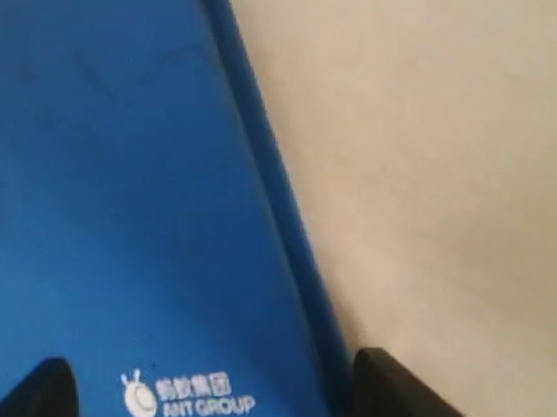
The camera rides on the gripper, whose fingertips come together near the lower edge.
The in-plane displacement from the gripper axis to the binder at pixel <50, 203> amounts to 1 inch to the left and 1 inch up.
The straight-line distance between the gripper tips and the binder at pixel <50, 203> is 2 inches.
